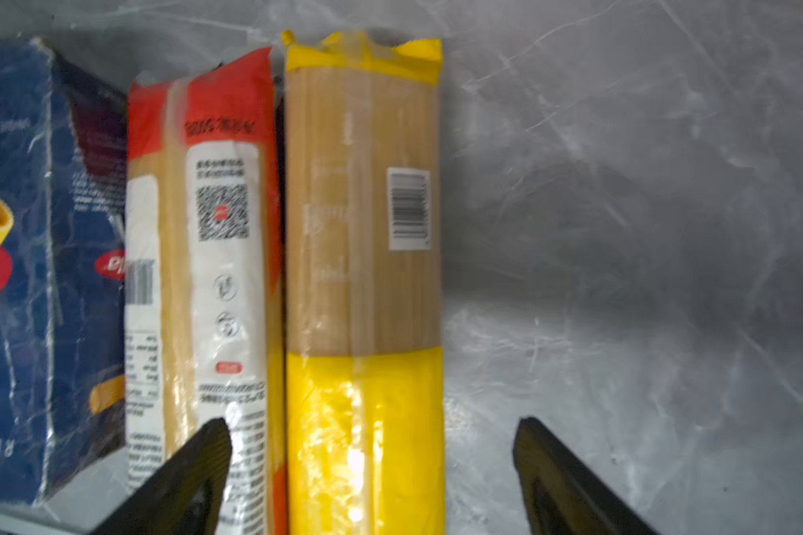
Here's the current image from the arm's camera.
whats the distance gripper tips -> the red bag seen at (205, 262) 0.100 metres
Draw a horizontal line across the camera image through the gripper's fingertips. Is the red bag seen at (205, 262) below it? no
